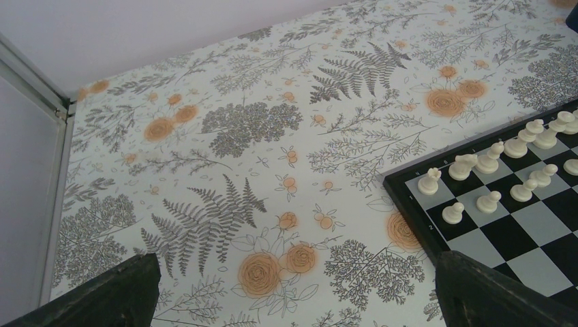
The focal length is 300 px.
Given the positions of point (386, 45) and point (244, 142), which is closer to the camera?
point (244, 142)

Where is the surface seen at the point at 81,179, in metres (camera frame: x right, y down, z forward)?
(-0.258, 0.021, 0.361)

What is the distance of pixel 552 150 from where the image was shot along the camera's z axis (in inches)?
11.15

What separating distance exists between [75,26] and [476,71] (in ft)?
1.81

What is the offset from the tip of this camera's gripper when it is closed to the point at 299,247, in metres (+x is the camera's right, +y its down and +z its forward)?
(0.007, 0.047, 0.187)

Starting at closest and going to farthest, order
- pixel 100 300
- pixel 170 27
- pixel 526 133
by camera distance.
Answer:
pixel 100 300, pixel 526 133, pixel 170 27

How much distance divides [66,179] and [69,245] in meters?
0.10

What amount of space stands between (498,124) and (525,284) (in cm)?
17.8

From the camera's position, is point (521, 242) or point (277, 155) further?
point (277, 155)

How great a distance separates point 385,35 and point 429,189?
26.9cm

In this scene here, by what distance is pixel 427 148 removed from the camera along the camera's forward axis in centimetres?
32.3

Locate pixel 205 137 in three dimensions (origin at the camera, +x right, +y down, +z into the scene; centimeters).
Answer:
(-10.7, -3.1, 37.2)

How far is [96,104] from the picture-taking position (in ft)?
1.43

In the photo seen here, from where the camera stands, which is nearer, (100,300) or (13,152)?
(100,300)

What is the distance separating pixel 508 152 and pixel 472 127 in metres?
0.06

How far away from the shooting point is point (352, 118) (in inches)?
14.10

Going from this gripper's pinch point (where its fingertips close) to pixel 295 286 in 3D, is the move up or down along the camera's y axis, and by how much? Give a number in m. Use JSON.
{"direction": "down", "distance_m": 0.076}

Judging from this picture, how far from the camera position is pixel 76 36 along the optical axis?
42.3 centimetres

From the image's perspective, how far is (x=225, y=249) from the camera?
29.0cm

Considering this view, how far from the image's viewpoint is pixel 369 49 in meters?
0.42

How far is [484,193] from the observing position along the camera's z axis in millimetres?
269

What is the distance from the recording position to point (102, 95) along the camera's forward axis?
17.49 inches

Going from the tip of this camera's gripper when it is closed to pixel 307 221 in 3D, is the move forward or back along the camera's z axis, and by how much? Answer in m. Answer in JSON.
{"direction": "forward", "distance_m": 0.200}

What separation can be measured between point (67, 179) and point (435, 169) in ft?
1.38

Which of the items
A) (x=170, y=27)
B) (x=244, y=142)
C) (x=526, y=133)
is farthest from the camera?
(x=170, y=27)

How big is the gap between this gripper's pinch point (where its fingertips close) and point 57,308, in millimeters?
61

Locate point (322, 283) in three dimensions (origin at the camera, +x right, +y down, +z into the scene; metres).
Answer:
(0.029, 0.108, 0.261)
